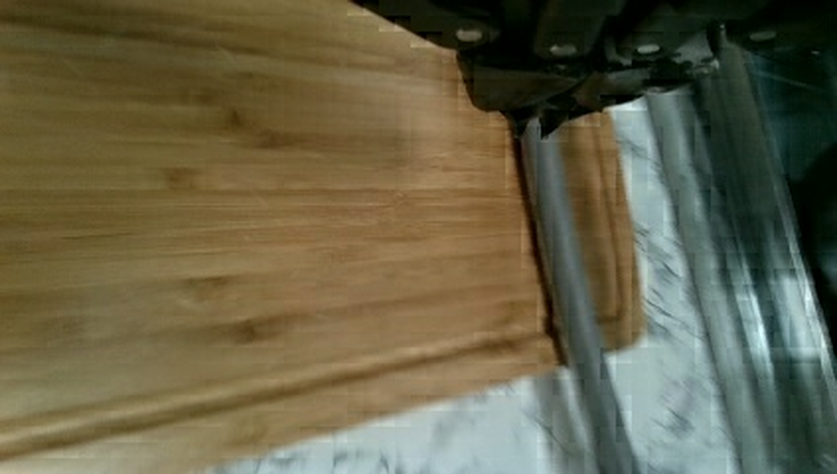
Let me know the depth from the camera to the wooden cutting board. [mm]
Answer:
I'd say 202 millimeters.
